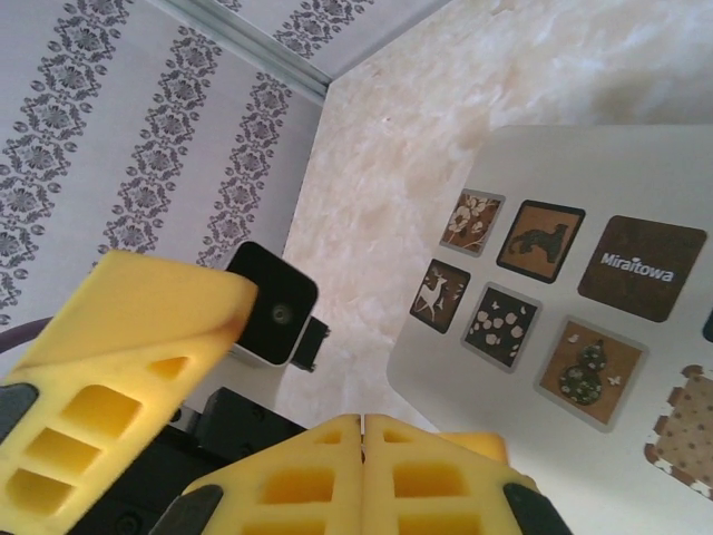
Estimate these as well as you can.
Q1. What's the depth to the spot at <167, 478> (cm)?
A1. Roughly 13 centimetres from the viewpoint.

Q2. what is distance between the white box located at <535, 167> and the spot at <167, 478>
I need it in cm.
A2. Just about 22 centimetres.

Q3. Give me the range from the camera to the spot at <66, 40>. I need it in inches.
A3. That's 23 inches.

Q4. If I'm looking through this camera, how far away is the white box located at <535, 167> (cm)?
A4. Maybe 24 centimetres.

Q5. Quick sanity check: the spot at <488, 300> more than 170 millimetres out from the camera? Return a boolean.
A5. True

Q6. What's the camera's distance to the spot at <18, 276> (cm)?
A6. Somewhere near 55 centimetres.

